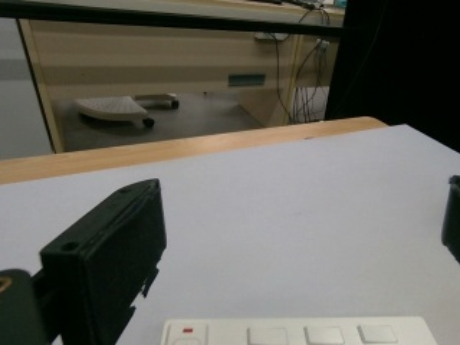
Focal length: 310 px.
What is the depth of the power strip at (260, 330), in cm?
24.6
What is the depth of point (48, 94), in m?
1.214
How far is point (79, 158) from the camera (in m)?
0.455
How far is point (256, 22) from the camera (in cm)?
108.3
